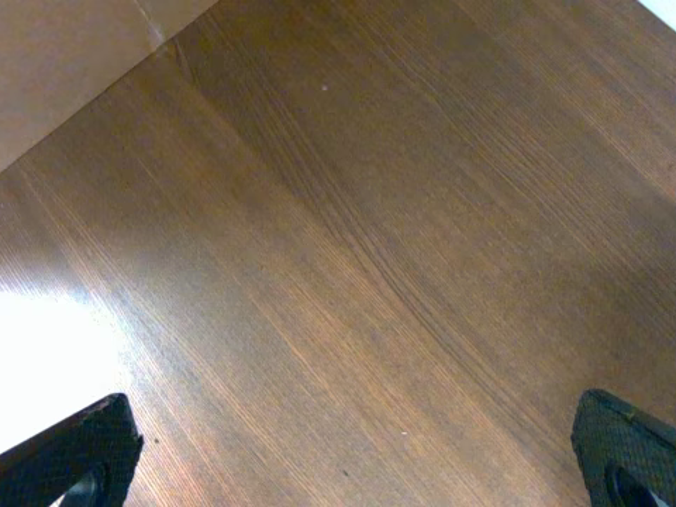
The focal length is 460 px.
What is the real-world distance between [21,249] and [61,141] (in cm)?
12.4

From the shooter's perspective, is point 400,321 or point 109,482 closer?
point 109,482

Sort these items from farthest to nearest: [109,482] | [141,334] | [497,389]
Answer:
[141,334]
[497,389]
[109,482]

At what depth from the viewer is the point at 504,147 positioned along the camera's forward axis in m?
0.465

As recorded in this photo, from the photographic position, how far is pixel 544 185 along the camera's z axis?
0.453 m

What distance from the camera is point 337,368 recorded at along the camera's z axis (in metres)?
0.436

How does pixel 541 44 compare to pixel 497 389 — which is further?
pixel 541 44

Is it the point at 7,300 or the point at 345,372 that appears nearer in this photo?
the point at 345,372

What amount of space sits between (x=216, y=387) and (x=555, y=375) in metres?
0.322

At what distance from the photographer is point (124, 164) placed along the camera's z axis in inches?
19.64

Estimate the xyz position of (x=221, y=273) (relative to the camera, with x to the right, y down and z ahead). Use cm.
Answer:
(-11.6, 2.0, 46.5)

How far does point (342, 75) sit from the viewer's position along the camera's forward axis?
497 mm

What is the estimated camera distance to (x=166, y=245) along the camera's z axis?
476 mm

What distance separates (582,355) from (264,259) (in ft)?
1.051

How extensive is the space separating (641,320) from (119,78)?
1.976 feet

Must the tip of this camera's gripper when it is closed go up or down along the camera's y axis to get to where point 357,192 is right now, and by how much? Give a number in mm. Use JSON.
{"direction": "up", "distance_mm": 97}

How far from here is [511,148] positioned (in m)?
0.464

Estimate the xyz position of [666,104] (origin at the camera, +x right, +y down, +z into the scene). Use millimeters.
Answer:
(345, -156, 458)

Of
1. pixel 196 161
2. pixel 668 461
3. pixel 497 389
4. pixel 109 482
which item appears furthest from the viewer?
pixel 196 161

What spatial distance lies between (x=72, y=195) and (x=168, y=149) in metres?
0.112

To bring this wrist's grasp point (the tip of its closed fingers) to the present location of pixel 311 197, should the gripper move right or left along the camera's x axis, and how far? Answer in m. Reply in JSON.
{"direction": "left", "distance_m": 0.030}

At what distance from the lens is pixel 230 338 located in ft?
1.481

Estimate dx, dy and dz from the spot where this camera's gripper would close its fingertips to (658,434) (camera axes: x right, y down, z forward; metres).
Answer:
(0.047, -0.005, -0.026)

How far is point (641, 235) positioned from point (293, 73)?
39.7 centimetres

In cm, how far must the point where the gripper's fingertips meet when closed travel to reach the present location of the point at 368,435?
35.4

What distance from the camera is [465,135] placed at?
471mm

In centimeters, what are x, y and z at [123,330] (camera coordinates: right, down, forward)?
(-21.3, 7.6, 46.3)
